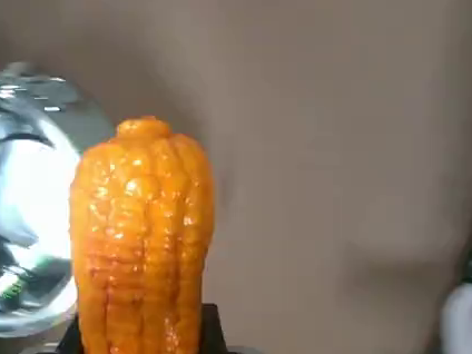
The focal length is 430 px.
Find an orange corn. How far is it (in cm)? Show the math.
Position in the image: (141, 188)
Endpoints: (75, 277), (200, 277)
Span in pixels = 200 − 75 = 125 px
Actual span ≈ 3.6 cm
Depth = focal length × actual span / span in pixels = 430 × 3.6 / 125 = 12.4 cm
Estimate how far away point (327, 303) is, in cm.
48.7
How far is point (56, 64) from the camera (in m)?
0.487
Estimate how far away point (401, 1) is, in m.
0.411
